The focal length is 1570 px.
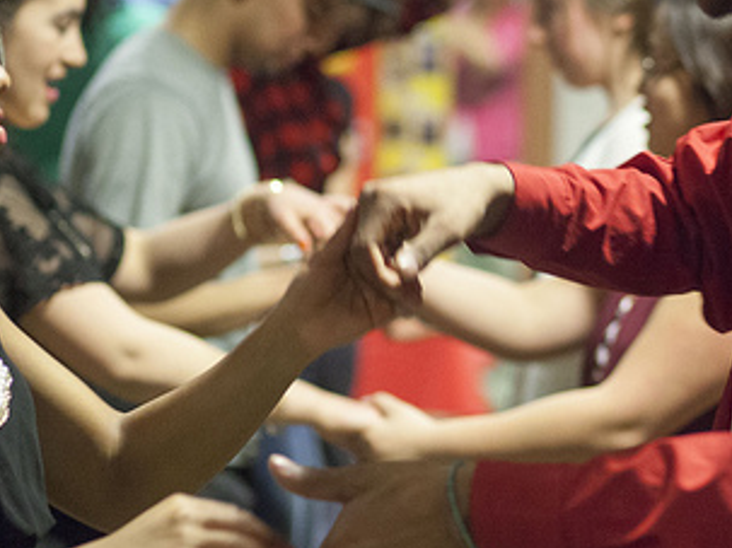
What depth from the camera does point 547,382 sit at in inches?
111

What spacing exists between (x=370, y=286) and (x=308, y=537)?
169cm

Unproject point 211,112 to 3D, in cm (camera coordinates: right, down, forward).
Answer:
(-32, -33, 320)

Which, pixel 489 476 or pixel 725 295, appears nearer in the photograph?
pixel 489 476

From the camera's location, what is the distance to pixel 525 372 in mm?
2950

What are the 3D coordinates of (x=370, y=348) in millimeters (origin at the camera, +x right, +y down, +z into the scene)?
(17, 258, 5430)

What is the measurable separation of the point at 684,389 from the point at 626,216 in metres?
0.68

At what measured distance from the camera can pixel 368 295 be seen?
182 cm

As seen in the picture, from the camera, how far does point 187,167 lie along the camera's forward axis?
3.13 metres

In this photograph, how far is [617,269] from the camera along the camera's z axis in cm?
175

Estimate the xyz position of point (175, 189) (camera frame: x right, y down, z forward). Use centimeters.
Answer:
(-38, -17, 308)

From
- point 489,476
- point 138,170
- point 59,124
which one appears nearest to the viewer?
point 489,476

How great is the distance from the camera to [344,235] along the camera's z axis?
1.81 meters

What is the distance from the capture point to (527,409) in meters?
2.43

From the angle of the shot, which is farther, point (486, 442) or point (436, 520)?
point (486, 442)

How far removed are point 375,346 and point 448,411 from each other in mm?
336

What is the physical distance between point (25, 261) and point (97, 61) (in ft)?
6.03

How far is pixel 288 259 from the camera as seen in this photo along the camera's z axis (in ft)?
11.6

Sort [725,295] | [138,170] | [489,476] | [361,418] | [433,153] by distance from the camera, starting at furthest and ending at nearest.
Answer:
[433,153] > [138,170] > [361,418] > [725,295] > [489,476]

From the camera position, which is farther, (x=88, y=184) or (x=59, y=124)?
(x=59, y=124)

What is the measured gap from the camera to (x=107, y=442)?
181cm

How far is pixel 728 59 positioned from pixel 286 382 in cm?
110

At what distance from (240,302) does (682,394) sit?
841 mm
